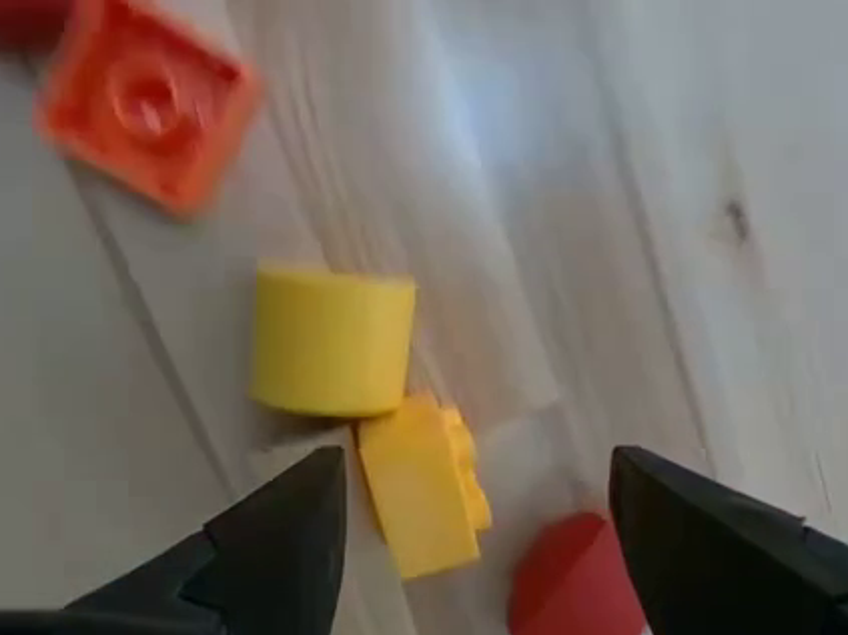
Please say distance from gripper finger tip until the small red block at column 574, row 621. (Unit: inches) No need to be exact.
Around 3 inches to the small red block at column 574, row 621.
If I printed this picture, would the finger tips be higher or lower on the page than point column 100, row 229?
The finger tips are lower in the picture.
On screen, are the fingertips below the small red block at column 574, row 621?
No.
